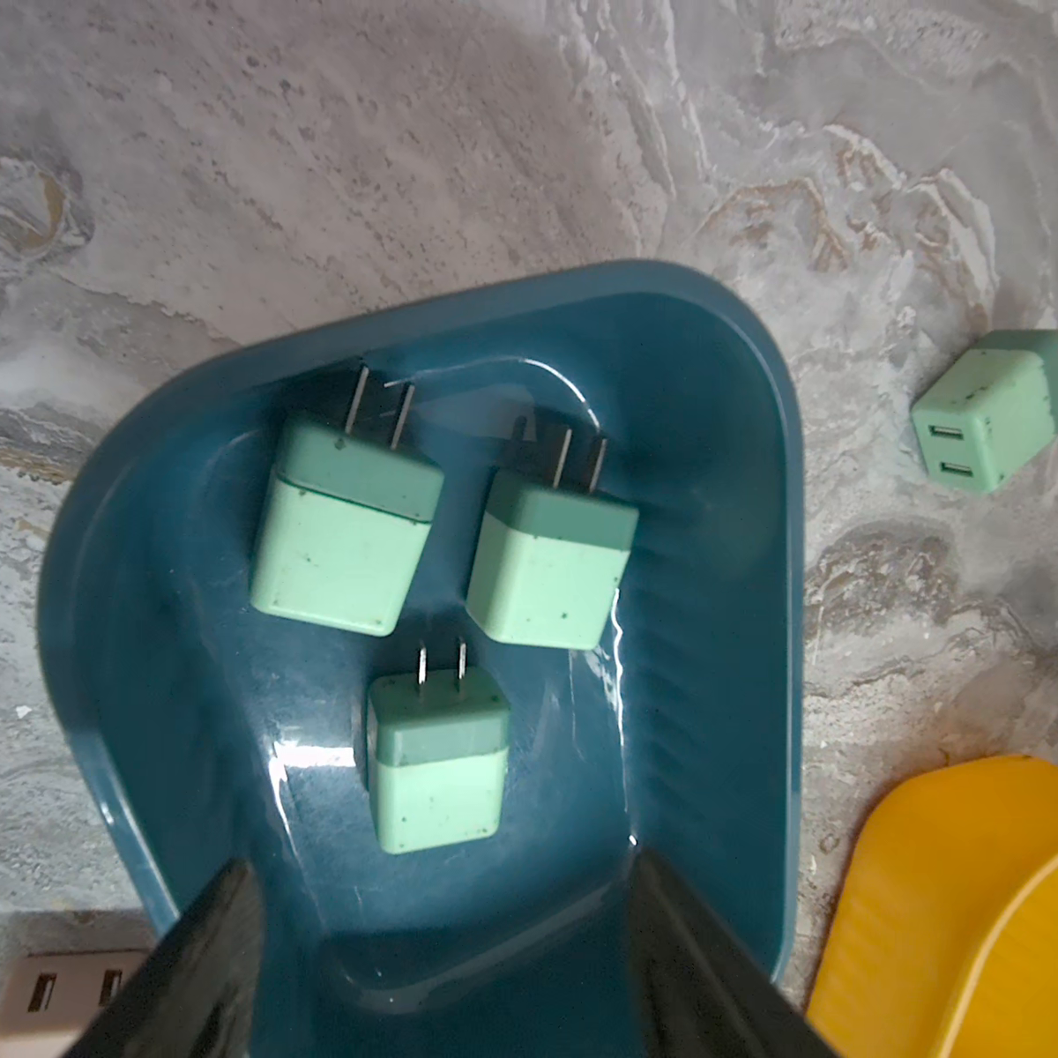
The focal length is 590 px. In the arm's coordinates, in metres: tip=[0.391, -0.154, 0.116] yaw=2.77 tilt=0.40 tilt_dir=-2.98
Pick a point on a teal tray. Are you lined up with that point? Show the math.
Teal tray: pixel (711, 641)
Where the gripper would land: (339, 632)
Gap right in the image ≈ 0.103 m
Gap up in the image ≈ -0.001 m
Image right, in the arm's axes = (cos(yaw), sin(yaw)) = (cos(2.77), sin(2.77)) = (-0.932, 0.363)
Image up, in the arm's axes = (-sin(yaw), cos(yaw)) = (-0.363, -0.932)
Move = gap right × image right + gap up × image up = 0.103 × (-0.932, 0.363) + (-0.001) × (-0.363, -0.932) = (-0.096, 0.038) m
Target = tip + move = (0.391, -0.154) + (-0.096, 0.038) = (0.295, -0.116) m
Distance to move = √((-0.096)² + 0.038²) = 0.103 m
Lined up (within 0.02 m)? 0.103 ≥ 0.02, so no
